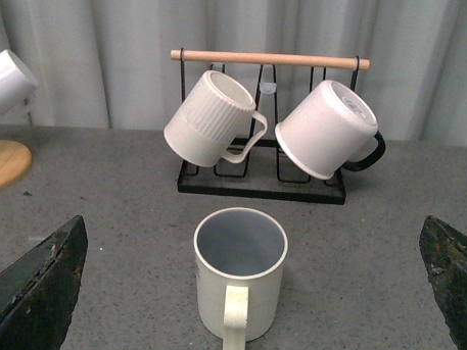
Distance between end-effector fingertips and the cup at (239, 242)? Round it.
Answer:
32 centimetres
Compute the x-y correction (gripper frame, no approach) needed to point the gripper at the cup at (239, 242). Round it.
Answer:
right: 2 centimetres, down: 23 centimetres
